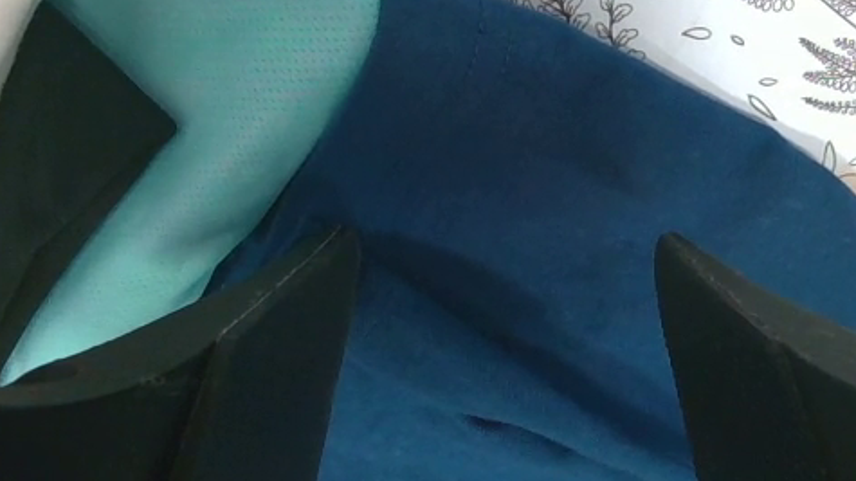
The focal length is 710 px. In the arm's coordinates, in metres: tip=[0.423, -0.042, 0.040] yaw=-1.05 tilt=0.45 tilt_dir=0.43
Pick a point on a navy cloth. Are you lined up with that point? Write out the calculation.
Navy cloth: pixel (510, 163)
Spot straight below the gripper: (498, 219)
Error right in the picture ≈ 0.003 m
Error up in the picture ≈ 0.014 m
Picture right, in the arm's axes = (cos(yaw), sin(yaw)) = (cos(-1.05), sin(-1.05)) = (0.498, -0.867)
Picture up, in the arm's axes = (-sin(yaw), cos(yaw)) = (0.867, 0.498)
Move = error right × picture right + error up × picture up = 0.003 × (0.498, -0.867) + 0.014 × (0.867, 0.498) = (0.014, 0.004) m
Target = tip + move = (0.423, -0.042) + (0.014, 0.004) = (0.437, -0.038) m
Distance to move = √(0.014² + 0.004²) = 0.015 m
Lined up (within 0.02 m)? 0.015 < 0.02, so yes
